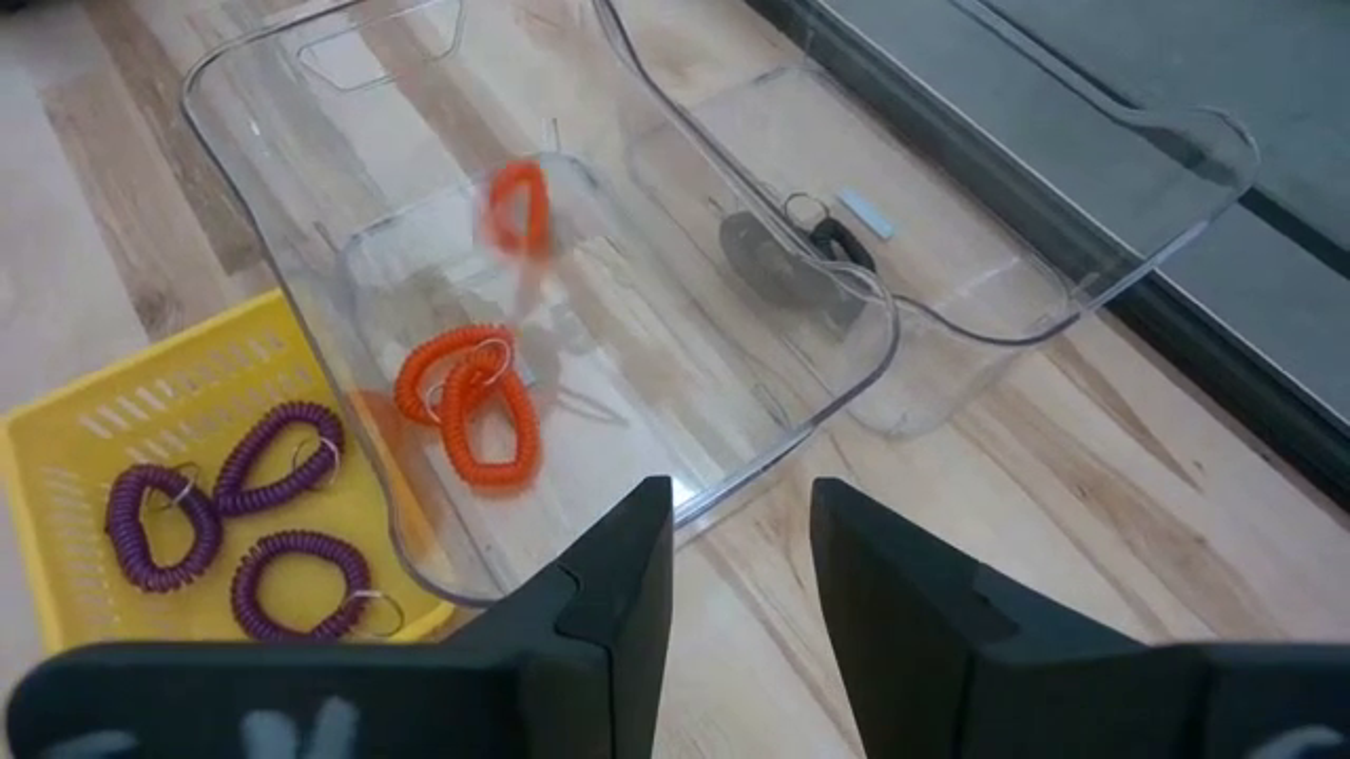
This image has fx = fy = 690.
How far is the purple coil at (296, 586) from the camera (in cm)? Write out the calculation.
Real size ≈ 5.2 cm
Edges: (233, 586), (370, 586)
Size in the image = 370 - 233 = 137 px
Distance = focal length × real size / size in the image = 690 × 5.2 / 137 = 26.2 cm
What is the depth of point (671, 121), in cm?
29.0
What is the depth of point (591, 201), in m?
0.372
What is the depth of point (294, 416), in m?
0.300
